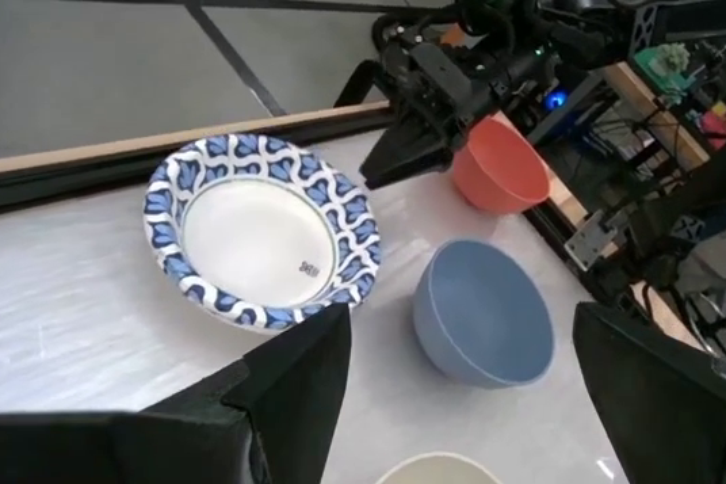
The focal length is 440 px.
**How far should the hand move laterally to line up with the blue round bowl at <480, 311>?
A) 5.2 centimeters to the right
B) 5.2 centimeters to the left**
A

**Tell me the distance from the viewpoint to the blue round bowl at <480, 311>.
A) 28.4 centimeters
B) 48.7 centimeters**
B

